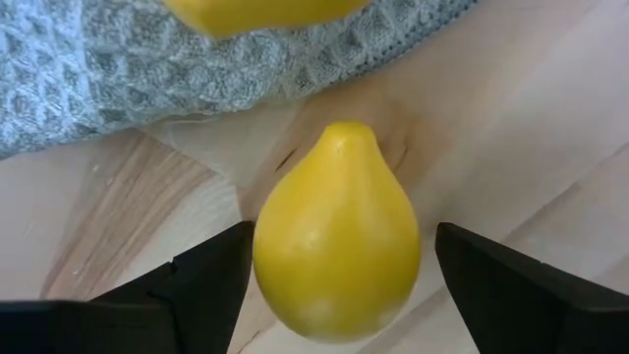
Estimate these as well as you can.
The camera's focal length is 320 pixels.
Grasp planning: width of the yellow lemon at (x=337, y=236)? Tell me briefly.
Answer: The yellow lemon at (x=337, y=236): about 4.9 cm.
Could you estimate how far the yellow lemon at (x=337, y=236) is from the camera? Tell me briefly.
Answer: 8.2 cm or so.
